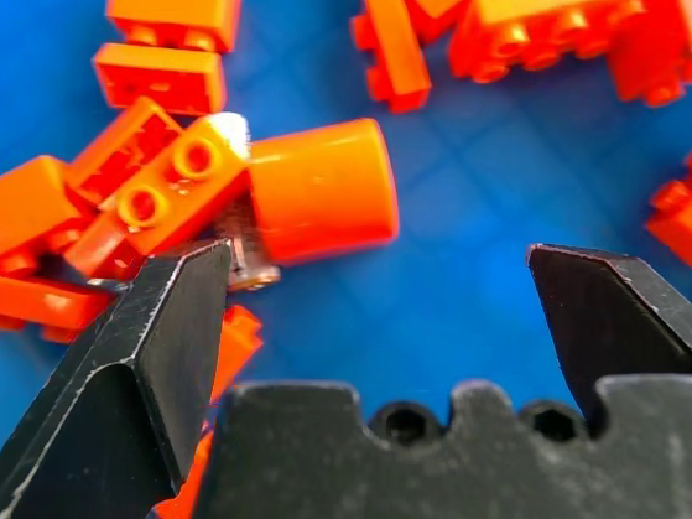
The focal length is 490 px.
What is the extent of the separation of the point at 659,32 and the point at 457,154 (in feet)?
0.203

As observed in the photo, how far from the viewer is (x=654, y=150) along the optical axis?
0.491 feet

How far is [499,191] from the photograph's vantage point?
0.148m

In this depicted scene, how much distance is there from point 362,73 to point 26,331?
0.406ft

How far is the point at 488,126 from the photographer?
0.492 ft

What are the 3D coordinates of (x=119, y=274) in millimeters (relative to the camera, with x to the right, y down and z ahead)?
(-58, 4, 126)

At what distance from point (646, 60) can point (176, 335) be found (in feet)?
0.472

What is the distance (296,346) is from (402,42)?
0.091 meters

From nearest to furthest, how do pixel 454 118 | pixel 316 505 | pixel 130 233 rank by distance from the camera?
pixel 316 505 → pixel 130 233 → pixel 454 118

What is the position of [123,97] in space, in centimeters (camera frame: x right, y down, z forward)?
(-6.4, -4.7, 13.8)

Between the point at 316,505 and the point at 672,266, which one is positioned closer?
the point at 316,505

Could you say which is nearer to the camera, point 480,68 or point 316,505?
point 316,505

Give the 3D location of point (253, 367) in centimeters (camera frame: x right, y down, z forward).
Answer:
(-2.6, 3.1, 14.0)

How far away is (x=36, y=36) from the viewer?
0.148 metres

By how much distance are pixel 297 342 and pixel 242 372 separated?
18mm

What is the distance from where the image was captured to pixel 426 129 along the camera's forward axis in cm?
14.9

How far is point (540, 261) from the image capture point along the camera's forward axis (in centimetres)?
10.2

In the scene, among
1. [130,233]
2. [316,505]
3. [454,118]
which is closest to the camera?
[316,505]

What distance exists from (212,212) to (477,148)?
82 millimetres

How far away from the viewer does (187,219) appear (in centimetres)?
11.7

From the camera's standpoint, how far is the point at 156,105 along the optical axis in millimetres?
127

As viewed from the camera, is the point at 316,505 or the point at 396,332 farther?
the point at 396,332

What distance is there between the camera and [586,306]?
84 millimetres
